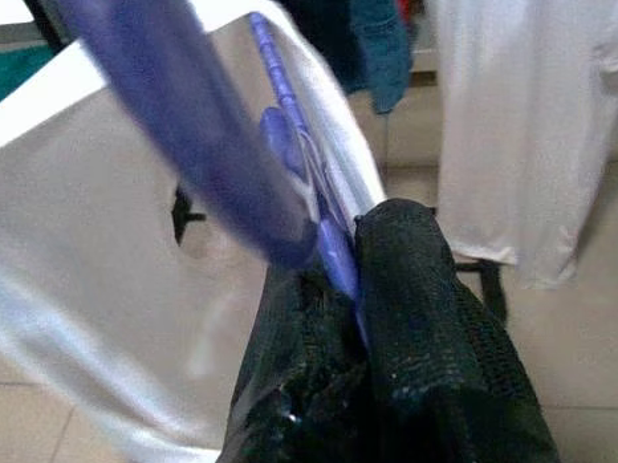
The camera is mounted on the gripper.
point (53, 453) z distance from camera (cm)	85.3
point (345, 334) camera depth (cm)	6.6
point (513, 143) depth (from camera) (cm)	68.1
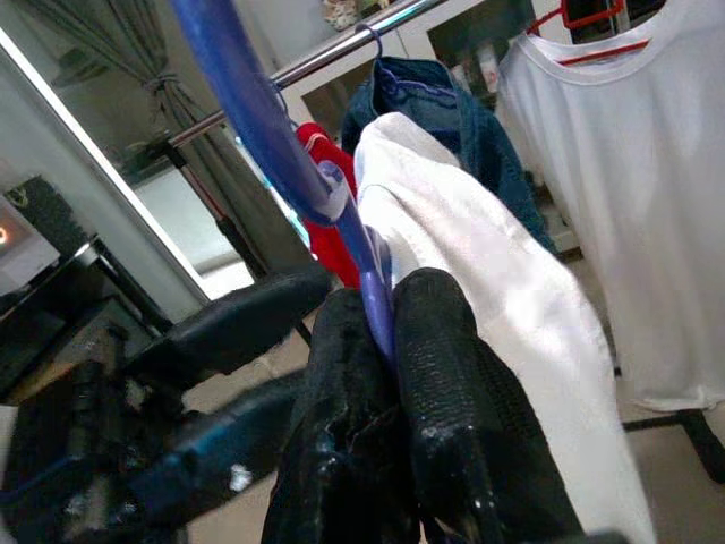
point (570, 155) z distance from camera (cm)	64.0
point (437, 240) camera depth (cm)	16.5
point (165, 405) depth (from camera) (cm)	16.0
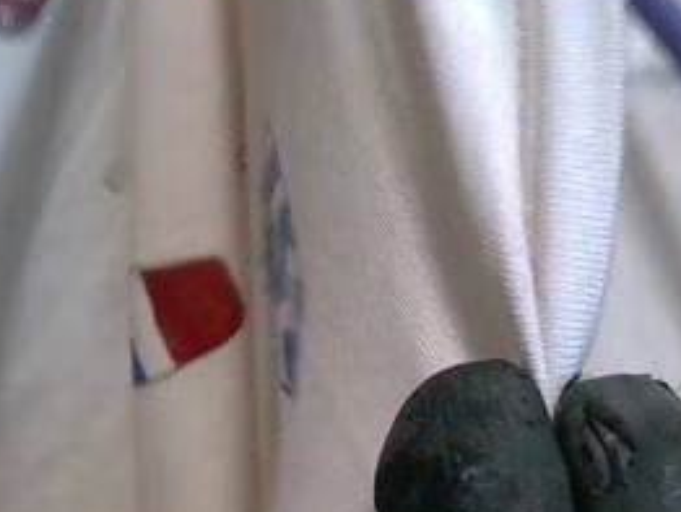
point (471, 19) z distance from camera (cm)	11.2
point (541, 253) camera depth (cm)	10.1
point (492, 266) depth (from camera) (cm)	10.4
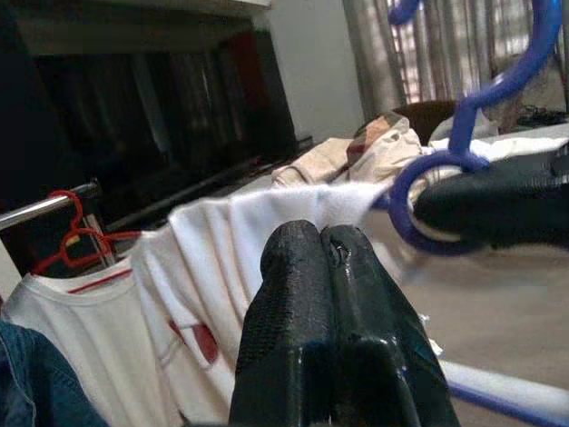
point (88, 285) z distance from camera (cm)	64.1
point (342, 389) camera depth (cm)	6.1
point (127, 333) depth (from camera) (cm)	66.6
